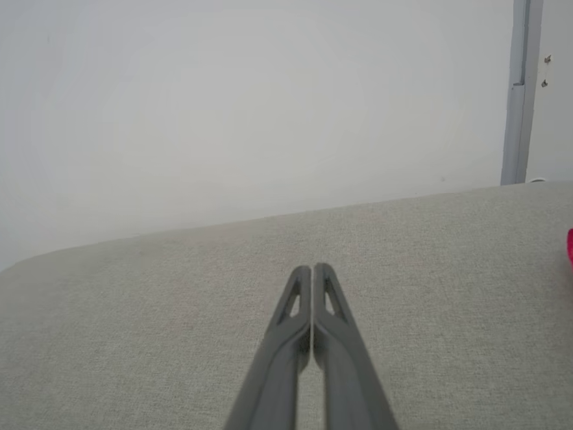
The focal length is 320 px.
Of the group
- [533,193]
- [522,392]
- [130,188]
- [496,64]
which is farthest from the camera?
[130,188]

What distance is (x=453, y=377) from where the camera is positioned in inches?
8.01

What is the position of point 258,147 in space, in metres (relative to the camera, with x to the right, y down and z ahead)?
(-0.053, -0.131, 0.625)

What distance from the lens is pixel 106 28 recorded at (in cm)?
54.7

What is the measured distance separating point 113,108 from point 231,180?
0.254 meters

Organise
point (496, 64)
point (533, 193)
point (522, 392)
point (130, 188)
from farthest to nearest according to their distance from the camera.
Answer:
point (130, 188)
point (496, 64)
point (533, 193)
point (522, 392)

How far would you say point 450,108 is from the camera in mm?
547

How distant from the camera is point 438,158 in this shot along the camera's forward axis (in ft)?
1.940

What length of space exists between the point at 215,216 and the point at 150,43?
34.2 cm

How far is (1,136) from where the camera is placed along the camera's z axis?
0.653m

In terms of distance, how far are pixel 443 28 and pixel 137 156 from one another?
0.600 m

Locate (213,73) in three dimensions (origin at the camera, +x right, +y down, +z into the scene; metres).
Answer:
(-0.129, -0.249, 0.570)

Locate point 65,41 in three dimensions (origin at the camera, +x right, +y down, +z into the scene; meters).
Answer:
(-0.384, -0.301, 0.562)

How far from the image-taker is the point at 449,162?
0.593 m

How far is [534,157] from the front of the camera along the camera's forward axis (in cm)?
56.6

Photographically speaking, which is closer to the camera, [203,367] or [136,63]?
[203,367]

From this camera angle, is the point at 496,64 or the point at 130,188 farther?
the point at 130,188

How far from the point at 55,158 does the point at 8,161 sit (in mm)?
109

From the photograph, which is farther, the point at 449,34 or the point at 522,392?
the point at 449,34

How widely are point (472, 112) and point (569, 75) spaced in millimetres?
163

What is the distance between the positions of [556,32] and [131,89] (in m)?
0.725

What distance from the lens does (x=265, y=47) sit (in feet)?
1.775

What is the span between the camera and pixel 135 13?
53.2 cm
